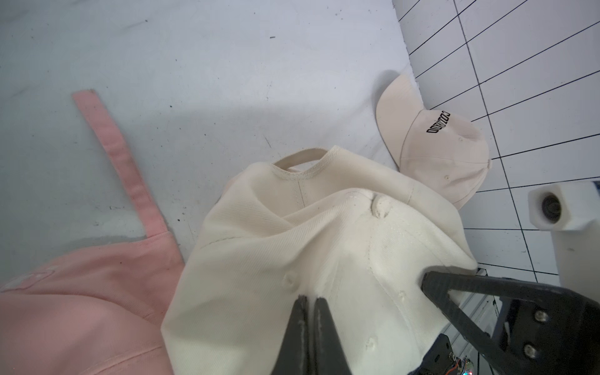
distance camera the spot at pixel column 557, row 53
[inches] 12.6
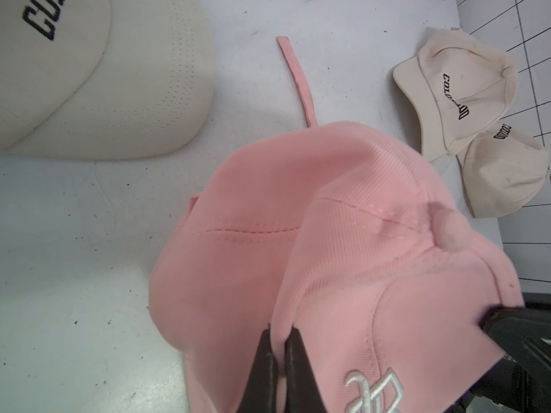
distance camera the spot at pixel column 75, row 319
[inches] 6.2
